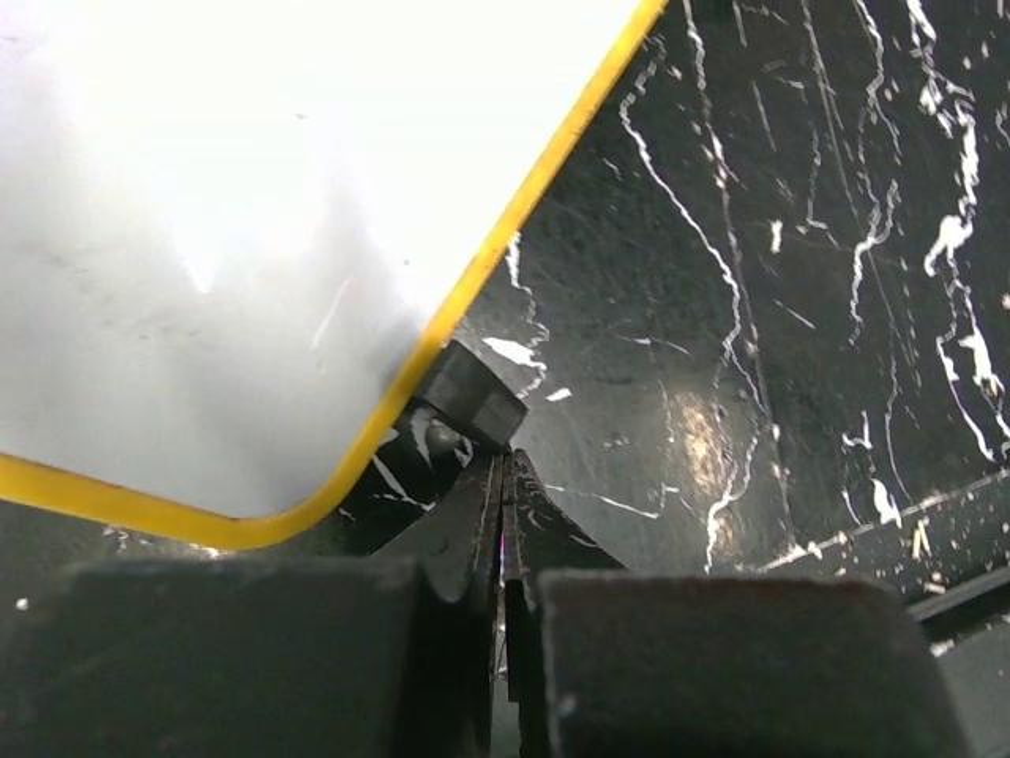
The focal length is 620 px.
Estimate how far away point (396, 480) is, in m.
0.15
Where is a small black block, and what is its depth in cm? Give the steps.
Position in the image: (475, 400)
Opposite edges: (430, 369), (520, 424)
Size in pixels = √((520 − 430)² + (424 − 369)²) = 105 px
Actual size ≈ 2.5 cm
Depth = focal length × actual size ÷ size in pixels = 620 × 2.5 ÷ 105 = 14.8 cm
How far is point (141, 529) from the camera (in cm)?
12.9
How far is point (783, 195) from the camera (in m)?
0.17
